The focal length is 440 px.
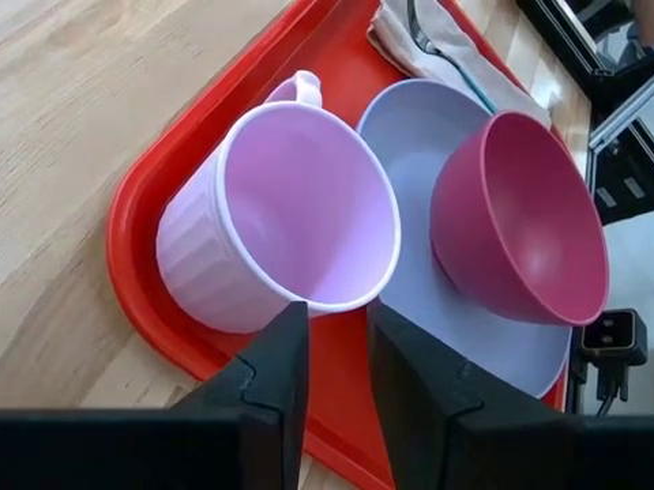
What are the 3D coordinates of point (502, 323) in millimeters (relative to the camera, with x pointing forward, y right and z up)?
(359, 139, -63)

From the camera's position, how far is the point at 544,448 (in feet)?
0.14

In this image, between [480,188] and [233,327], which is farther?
[480,188]

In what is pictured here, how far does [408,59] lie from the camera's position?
0.40 m

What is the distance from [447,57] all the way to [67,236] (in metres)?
0.38

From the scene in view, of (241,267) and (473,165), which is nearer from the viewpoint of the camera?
(241,267)

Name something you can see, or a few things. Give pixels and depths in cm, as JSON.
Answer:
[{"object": "pale pink cup", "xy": [273, 217], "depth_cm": 24.6}]

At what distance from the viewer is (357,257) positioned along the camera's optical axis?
0.20 metres

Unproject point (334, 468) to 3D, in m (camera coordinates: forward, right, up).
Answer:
(0.237, 0.004, -0.121)

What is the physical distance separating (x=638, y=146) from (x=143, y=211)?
80.1 cm

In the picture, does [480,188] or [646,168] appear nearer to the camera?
[480,188]

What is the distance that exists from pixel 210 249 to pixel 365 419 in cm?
16.8

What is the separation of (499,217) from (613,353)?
17.8cm

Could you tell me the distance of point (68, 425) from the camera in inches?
1.33

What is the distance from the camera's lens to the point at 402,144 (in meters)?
0.35

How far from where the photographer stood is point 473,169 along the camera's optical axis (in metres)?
0.27

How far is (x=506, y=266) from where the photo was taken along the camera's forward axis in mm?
254

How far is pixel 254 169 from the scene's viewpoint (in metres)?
0.22
